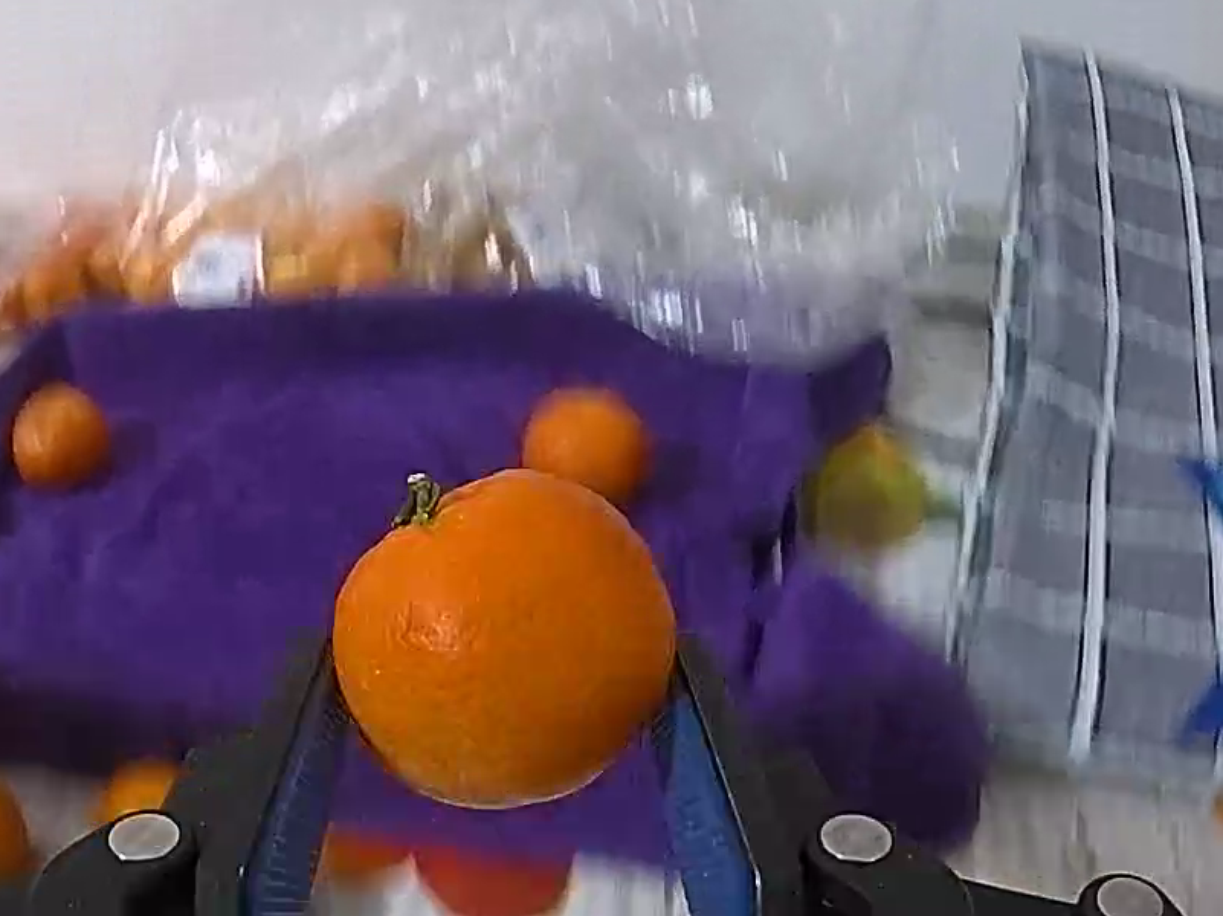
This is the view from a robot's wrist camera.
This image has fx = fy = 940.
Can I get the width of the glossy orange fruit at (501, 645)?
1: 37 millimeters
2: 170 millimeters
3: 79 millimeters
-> 1: 37 millimeters
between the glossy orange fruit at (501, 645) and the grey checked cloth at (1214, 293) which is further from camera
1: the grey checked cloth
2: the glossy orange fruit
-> 1: the grey checked cloth
